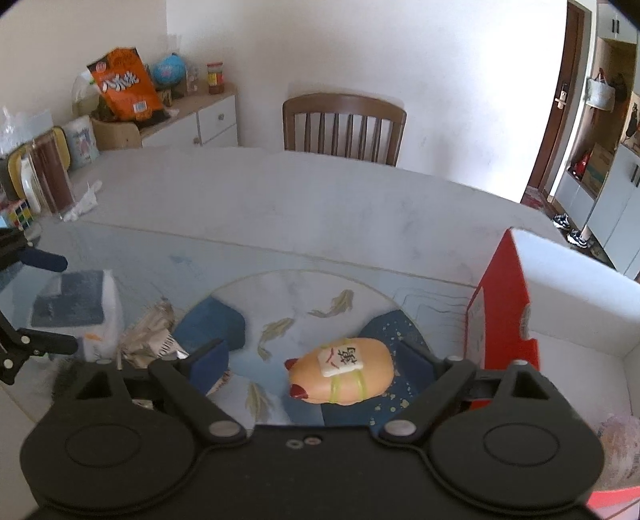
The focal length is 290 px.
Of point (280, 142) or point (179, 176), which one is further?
point (280, 142)

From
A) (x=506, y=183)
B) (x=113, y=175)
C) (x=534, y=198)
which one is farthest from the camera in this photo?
(x=534, y=198)

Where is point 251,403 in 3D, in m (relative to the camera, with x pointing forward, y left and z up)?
(0.216, 0.049, -0.103)

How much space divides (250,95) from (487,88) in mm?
954

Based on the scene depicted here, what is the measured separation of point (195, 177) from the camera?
0.486 m

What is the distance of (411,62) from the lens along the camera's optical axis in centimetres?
84.6

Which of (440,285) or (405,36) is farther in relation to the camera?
(405,36)

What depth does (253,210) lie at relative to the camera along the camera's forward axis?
0.410 m

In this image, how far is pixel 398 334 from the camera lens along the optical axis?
0.270 metres

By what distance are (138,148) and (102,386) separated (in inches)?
30.23

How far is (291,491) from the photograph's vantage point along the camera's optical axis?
1.49 inches

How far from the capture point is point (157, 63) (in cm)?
87.4

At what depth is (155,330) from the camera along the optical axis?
0.209 meters

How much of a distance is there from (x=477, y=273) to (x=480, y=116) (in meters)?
0.945

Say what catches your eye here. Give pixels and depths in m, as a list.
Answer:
- pale table mat [280, 288]: 0.306 m

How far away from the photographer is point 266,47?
910 millimetres

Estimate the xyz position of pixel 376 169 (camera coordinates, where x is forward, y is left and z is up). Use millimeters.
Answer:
(525, -119, 194)

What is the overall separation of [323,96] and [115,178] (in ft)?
2.521
